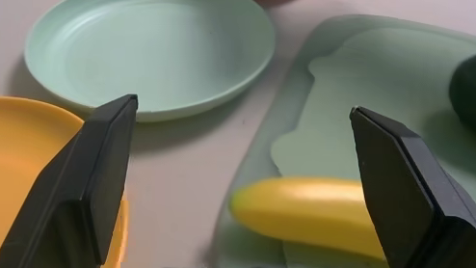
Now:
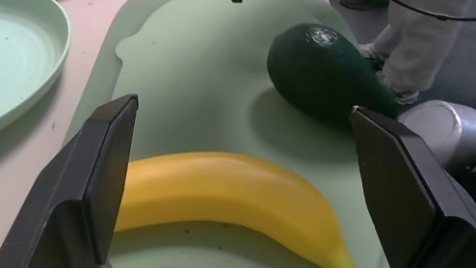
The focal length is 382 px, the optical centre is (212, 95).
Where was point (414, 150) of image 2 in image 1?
on the gripper
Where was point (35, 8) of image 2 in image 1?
[242, 11]
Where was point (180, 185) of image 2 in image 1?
hidden
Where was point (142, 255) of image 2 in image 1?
out of view
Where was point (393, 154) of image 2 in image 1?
on the gripper
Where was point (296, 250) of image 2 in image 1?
out of view
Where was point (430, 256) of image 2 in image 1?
on the gripper
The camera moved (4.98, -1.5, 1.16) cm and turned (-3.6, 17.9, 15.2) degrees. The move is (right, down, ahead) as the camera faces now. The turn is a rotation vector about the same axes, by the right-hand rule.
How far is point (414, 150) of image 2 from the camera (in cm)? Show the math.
In image 1: it moves with the camera, so can't triangulate
Depth ≈ 9.4 cm
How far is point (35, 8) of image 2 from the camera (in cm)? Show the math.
In image 1: (242, 11)
Lens distortion: small
Corrected for the turn = (242, 11) rotated by (3.6, -17.9, -15.2) degrees = (94, -7)
Shift in x = 94 − 35 = 59 px
Pixels from centre = 94 − 212 = -118 px
Depth = (focal length × move right − pixels from centre × move ahead) / shift = (382 × 4.98 − (-118) × 1.16) / 59 = (1902.36 − (-136.88)) / 59 = 2039.24 / 59 = 34.6 cm
